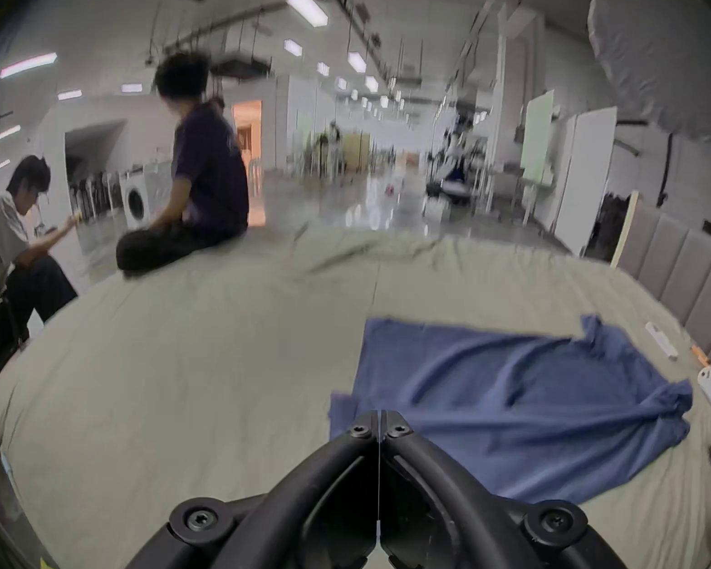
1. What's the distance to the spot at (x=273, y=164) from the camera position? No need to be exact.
around 252 inches
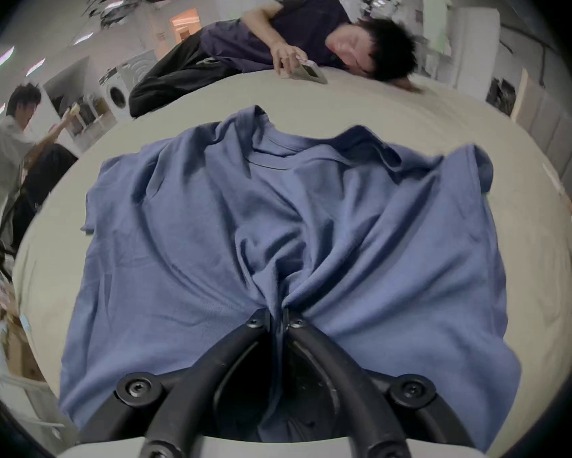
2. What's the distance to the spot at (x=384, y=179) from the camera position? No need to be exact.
around 6 inches
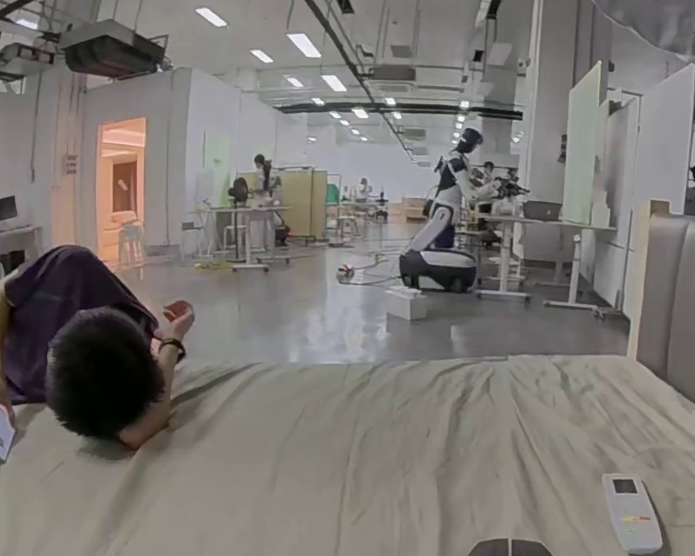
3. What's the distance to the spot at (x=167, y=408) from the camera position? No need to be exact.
around 30 inches
